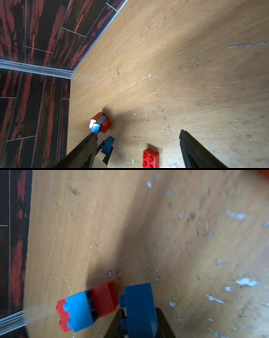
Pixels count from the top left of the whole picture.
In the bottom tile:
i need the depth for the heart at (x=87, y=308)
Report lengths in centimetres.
Estimated at 11.8 cm.

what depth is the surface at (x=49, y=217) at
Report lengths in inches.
It's roughly 9.7 in from the lens.

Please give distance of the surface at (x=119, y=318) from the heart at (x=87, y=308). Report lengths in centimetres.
It comes to 5.2 cm.

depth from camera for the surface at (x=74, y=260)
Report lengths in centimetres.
It's roughly 20.1 cm from the lens.

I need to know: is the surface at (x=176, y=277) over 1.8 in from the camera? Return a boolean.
true

